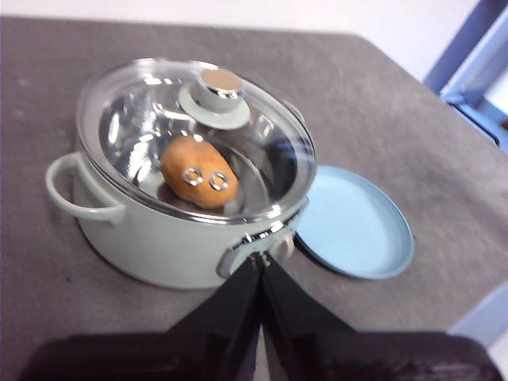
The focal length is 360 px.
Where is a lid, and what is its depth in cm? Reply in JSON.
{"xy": [148, 102], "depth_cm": 41.3}
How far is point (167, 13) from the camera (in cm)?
81.2
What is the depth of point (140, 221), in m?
0.30
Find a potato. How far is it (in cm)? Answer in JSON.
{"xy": [187, 156], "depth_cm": 38.5}
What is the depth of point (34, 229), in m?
0.39
